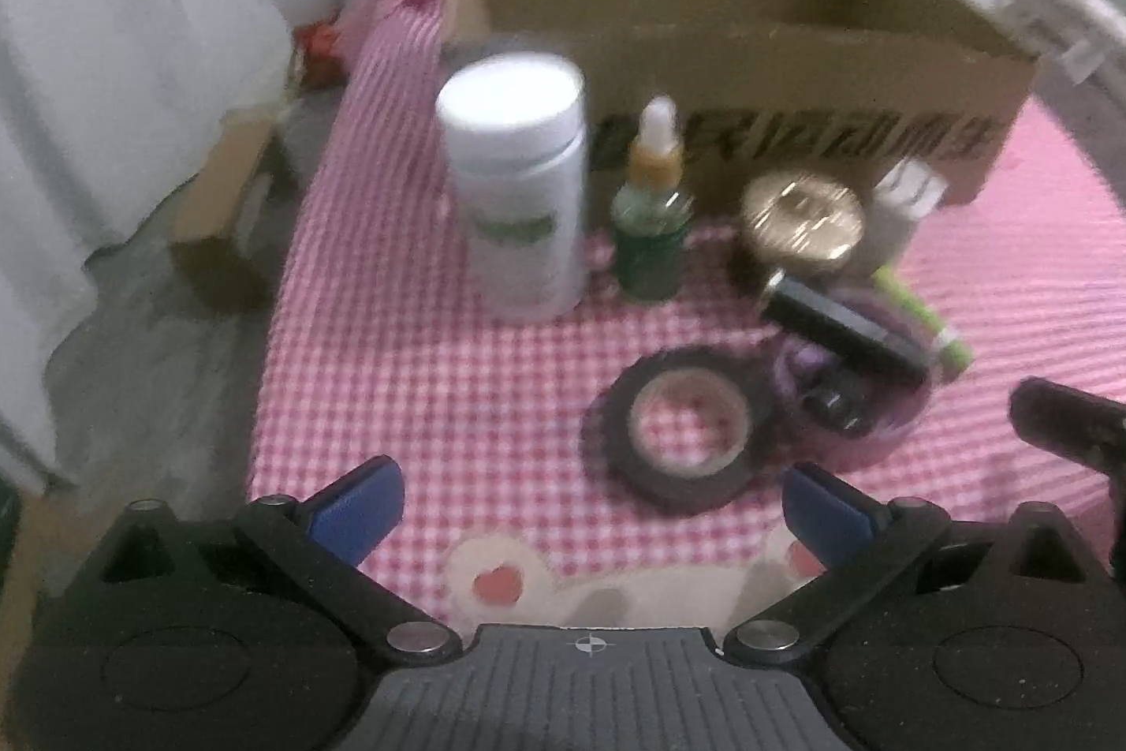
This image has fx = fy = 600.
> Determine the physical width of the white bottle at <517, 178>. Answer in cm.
To grasp the white bottle at <517, 178>, the gripper must open about 5.2 centimeters.
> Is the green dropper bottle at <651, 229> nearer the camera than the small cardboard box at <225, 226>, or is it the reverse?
From the camera's viewpoint, the closer of the green dropper bottle at <651, 229> and the small cardboard box at <225, 226> is the green dropper bottle.
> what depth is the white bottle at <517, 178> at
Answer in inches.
From the lens, the white bottle at <517, 178> is about 7.8 inches away.
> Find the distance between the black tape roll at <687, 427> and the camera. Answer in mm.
From the viewpoint of this photo, the black tape roll at <687, 427> is 232 millimeters away.
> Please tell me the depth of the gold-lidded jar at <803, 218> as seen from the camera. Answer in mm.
The camera is separated from the gold-lidded jar at <803, 218> by 244 millimeters.
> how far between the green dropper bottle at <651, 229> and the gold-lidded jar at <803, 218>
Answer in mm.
In the real scene, the green dropper bottle at <651, 229> and the gold-lidded jar at <803, 218> are separated by 69 millimeters, point to point.
